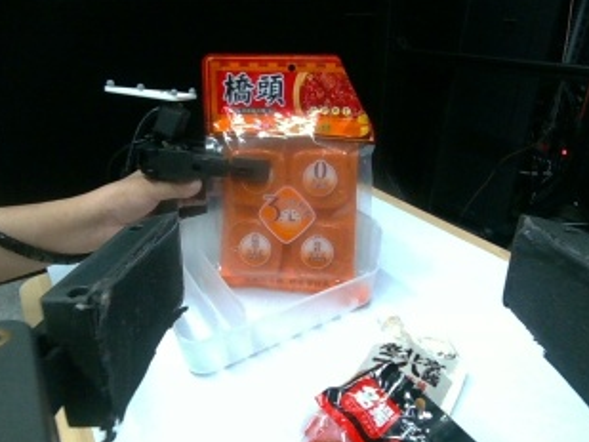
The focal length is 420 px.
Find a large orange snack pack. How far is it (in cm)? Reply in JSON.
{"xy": [284, 113], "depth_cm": 44.7}
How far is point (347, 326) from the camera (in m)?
0.436
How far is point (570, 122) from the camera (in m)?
1.837
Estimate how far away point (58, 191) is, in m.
1.193
